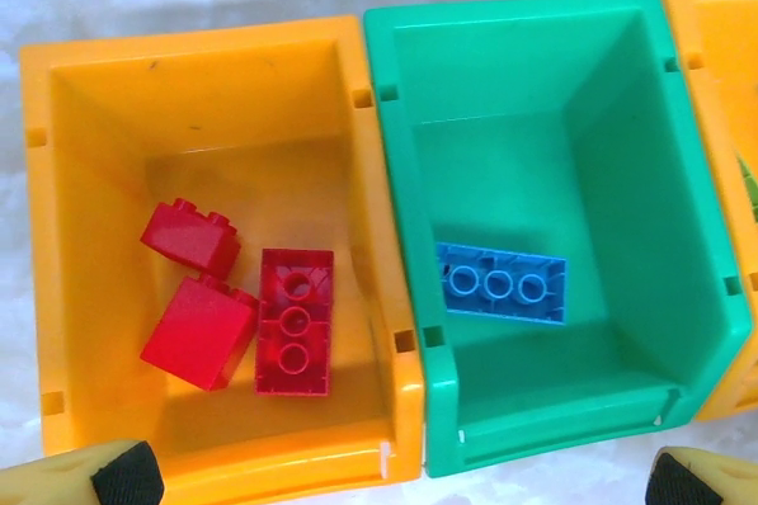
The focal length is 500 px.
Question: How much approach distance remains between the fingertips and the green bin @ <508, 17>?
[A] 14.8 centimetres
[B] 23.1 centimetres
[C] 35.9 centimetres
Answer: [A] 14.8 centimetres

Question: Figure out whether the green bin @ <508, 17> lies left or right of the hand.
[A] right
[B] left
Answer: [A] right

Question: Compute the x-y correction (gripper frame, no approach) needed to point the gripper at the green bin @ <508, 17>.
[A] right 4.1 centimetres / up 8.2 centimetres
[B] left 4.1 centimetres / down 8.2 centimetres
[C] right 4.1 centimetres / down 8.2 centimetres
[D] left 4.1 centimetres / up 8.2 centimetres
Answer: [A] right 4.1 centimetres / up 8.2 centimetres

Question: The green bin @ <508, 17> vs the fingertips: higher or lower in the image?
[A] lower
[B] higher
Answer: [B] higher

